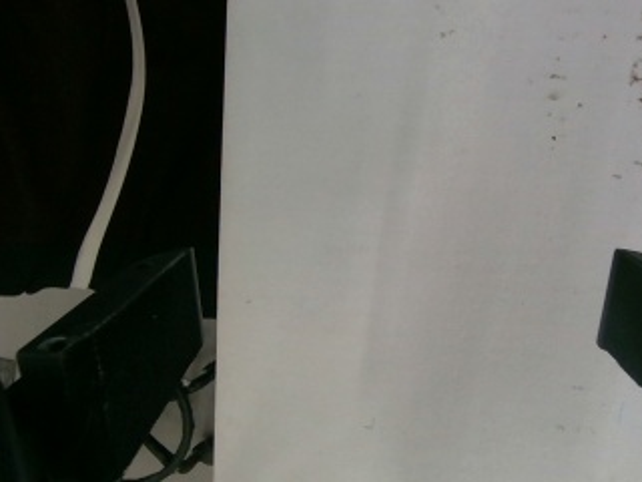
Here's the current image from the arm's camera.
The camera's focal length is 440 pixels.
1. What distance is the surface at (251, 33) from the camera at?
0.247 m
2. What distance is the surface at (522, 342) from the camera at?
0.249 m
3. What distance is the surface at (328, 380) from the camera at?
0.271 m
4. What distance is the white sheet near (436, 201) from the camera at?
0.245 m
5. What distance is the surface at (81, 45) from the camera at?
0.305 m
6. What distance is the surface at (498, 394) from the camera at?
0.256 m
